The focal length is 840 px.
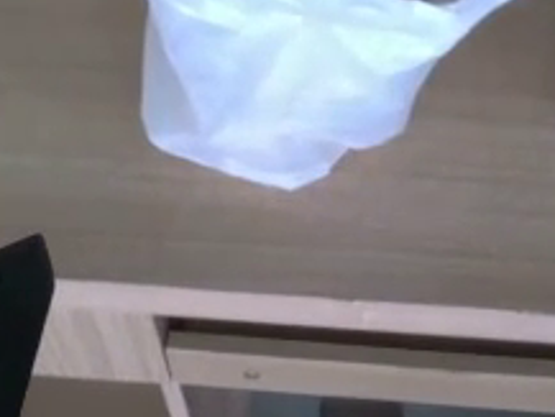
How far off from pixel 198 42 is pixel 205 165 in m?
0.074

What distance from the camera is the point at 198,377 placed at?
0.550 m

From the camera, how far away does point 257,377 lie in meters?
0.546

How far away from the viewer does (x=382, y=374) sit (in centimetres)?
53.1

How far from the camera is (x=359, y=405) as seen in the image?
1.133 meters

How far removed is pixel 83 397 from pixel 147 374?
0.519m

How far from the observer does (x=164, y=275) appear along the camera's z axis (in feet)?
1.451

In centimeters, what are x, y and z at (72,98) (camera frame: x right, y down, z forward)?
(-12.7, -6.6, 52.7)

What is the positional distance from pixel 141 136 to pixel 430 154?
0.170 metres

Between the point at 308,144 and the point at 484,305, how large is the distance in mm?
123

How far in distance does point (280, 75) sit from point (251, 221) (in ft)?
0.312

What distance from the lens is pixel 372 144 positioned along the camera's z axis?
48.0cm

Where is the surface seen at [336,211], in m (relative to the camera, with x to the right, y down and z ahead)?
(0.030, 0.002, 0.471)

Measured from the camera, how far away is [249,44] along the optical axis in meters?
0.390

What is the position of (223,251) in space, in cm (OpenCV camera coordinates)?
(-3.1, 2.4, 45.2)

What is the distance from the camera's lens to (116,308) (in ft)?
1.480

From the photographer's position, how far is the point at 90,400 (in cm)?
102.8

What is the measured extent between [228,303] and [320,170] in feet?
0.290
